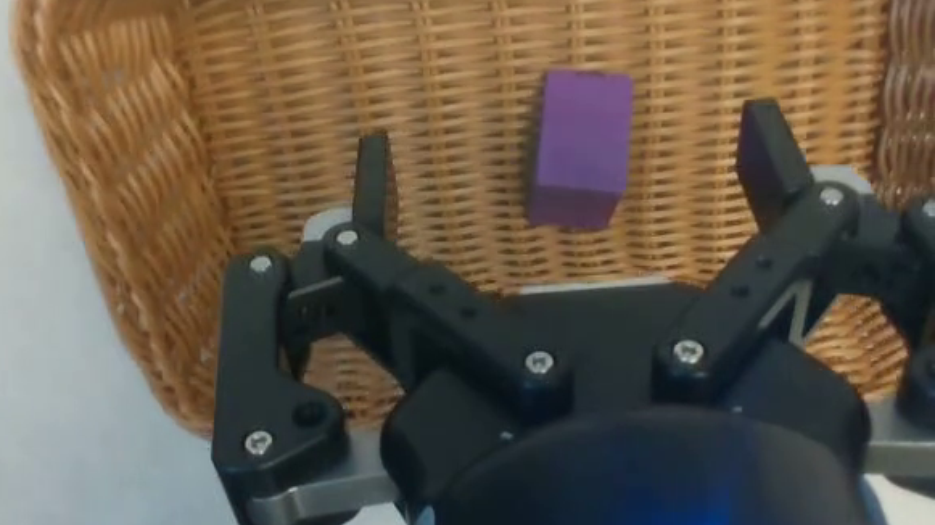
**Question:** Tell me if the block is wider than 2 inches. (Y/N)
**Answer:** N

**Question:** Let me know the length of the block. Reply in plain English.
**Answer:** Around 2.3 inches long.

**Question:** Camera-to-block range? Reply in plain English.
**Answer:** 13.1 inches or so.

